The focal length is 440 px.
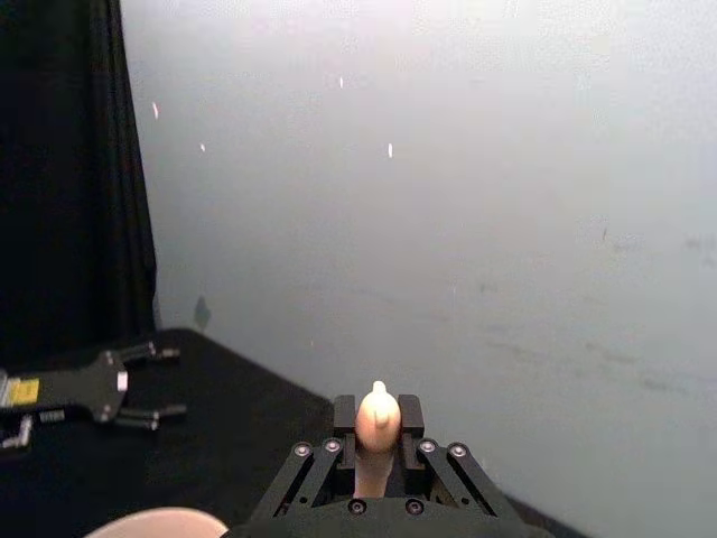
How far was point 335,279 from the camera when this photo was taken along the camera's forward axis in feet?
1.99

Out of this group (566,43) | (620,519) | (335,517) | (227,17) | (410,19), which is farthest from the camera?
(227,17)

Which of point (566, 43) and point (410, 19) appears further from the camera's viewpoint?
point (410, 19)

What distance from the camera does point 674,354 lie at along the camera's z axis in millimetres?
349

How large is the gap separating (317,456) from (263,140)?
0.60 metres

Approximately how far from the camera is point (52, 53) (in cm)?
86.1

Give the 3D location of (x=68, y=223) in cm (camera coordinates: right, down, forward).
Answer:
(-60.8, -9.7, 92.6)

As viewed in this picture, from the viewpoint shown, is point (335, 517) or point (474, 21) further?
point (474, 21)

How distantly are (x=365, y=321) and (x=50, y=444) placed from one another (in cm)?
41.7

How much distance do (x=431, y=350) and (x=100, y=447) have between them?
41.9cm

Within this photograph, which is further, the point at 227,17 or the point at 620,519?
the point at 227,17

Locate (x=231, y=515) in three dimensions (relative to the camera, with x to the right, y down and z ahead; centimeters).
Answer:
(-12.4, 24.4, 43.4)

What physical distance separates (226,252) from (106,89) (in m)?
0.47

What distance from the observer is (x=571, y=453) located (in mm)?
419

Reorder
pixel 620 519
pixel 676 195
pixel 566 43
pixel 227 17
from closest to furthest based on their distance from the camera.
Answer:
pixel 676 195
pixel 566 43
pixel 620 519
pixel 227 17

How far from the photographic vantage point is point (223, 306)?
2.724ft

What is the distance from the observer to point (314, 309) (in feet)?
2.13

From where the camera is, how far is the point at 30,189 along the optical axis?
872 millimetres

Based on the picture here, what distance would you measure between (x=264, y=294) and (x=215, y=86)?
0.35 meters

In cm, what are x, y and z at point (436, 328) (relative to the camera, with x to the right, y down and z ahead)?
(9.2, 6.8, 50.5)

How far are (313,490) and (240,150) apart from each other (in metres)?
0.67

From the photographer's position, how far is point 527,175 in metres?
0.40

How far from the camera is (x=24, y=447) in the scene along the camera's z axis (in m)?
0.36
